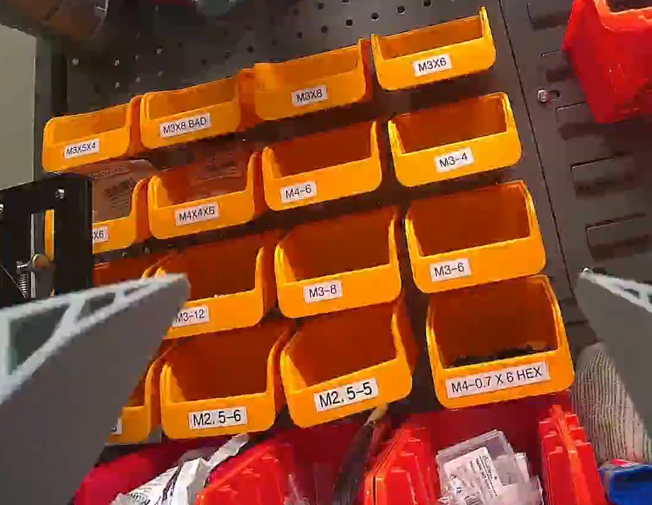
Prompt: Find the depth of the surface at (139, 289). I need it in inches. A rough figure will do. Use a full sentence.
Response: Seen from the camera, the surface at (139, 289) lies at a depth of 4 inches.

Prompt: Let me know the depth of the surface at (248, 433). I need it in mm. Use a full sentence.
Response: In this image, the depth of the surface at (248, 433) is roughly 453 millimeters.

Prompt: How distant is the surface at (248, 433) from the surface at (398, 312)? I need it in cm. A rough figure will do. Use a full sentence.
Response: The straight-line distance between the surface at (398, 312) and the surface at (248, 433) is 14 centimeters.

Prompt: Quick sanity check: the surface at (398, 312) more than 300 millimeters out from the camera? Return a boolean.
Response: true

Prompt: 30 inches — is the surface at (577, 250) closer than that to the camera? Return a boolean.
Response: true

